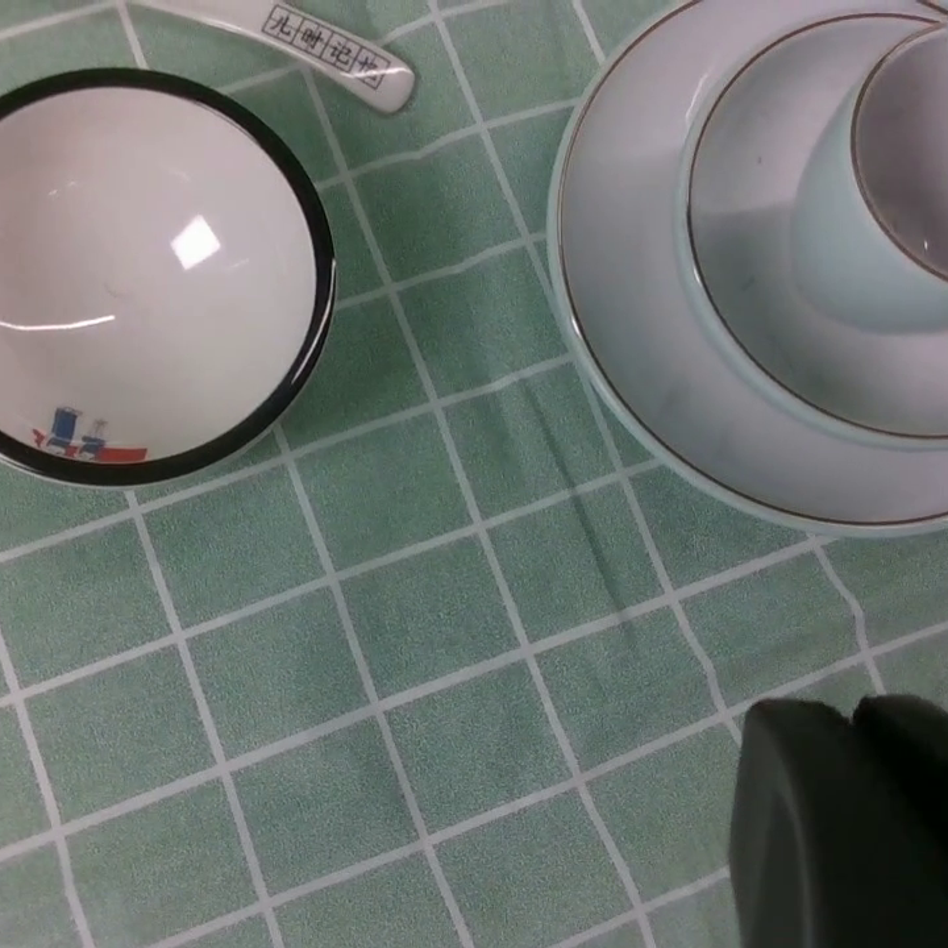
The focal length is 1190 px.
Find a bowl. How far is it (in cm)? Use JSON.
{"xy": [117, 267], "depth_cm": 34.0}
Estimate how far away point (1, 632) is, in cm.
34.2
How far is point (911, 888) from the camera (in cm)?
8.5
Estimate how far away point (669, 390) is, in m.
0.358
